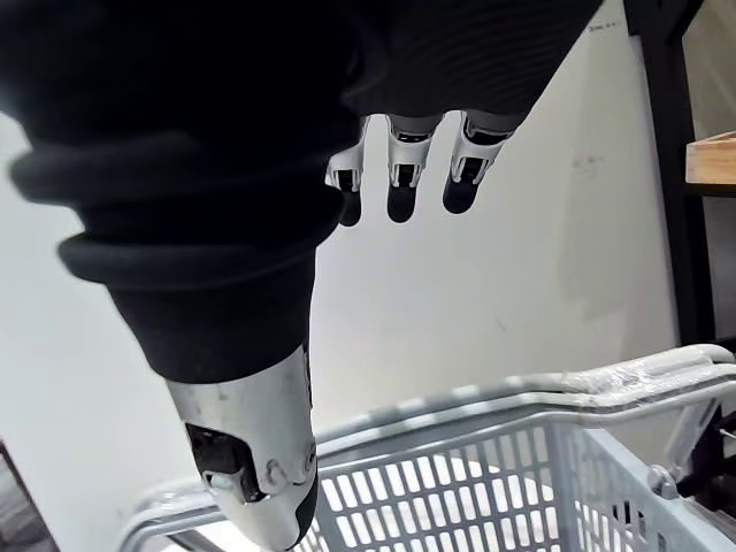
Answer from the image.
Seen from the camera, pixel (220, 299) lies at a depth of 0.059m.
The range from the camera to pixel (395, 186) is 0.177m.
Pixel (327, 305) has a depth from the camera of 0.643m.
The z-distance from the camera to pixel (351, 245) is 0.636m.
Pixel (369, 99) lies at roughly 0.070m from the camera.
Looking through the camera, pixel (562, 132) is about 0.576m away.
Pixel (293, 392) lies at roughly 0.078m from the camera.
